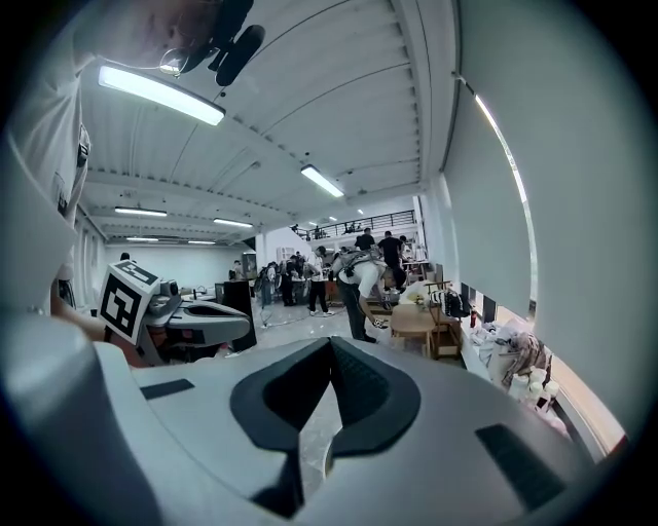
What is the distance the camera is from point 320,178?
2324mm

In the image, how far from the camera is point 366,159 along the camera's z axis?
95.17 inches

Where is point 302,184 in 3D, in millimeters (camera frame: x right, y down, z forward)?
(-636, -1624, 3117)

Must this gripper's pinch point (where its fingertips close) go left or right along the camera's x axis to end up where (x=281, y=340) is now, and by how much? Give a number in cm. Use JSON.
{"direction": "left", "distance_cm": 85.6}

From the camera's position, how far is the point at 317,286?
12.315ft

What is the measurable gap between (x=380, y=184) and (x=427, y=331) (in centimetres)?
322.6

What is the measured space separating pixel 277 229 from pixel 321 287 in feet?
7.914

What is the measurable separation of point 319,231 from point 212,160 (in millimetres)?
3459

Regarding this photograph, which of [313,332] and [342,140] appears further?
[313,332]

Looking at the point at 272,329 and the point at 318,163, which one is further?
the point at 272,329

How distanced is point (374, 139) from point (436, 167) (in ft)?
3.843

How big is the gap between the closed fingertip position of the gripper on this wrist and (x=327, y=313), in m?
3.768

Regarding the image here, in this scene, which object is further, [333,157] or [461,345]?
[333,157]

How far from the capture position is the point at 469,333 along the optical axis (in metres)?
1.157

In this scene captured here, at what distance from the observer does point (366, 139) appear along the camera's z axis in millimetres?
1896

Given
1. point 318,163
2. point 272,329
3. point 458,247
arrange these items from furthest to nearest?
point 272,329
point 318,163
point 458,247

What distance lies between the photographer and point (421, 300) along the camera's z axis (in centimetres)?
199.0

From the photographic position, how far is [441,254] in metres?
2.418

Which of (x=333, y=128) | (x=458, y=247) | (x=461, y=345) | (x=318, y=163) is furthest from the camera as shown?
(x=318, y=163)

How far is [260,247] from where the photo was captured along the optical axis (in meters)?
4.587

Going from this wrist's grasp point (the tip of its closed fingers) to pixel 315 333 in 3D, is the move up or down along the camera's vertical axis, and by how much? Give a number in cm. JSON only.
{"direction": "down", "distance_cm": 126.3}

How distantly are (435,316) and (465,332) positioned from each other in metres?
0.438

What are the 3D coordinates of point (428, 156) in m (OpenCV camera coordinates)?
(1.498, -1.619, 1.942)

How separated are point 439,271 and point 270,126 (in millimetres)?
3643

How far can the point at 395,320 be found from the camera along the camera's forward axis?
1765 mm

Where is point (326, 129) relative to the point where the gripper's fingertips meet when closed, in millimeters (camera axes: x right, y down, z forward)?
(-72, -1760, 1583)

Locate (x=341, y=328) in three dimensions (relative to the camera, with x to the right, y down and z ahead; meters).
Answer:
(0.177, 1.288, 2.780)
